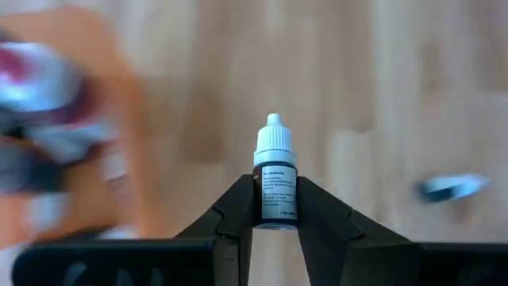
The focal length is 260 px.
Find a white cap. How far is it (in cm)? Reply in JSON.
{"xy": [274, 150], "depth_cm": 10.0}
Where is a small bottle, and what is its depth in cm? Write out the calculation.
Location: (274, 171)
Opposite edges: (253, 171), (296, 171)
Apparent size = 296 - 253 = 43 px
Actual size: about 1.6 cm
Depth = focal length * actual size / apparent size = 260 * 1.6 / 43 = 9.7 cm
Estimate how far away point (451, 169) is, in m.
0.219
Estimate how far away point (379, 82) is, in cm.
23.1
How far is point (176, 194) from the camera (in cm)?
20.0
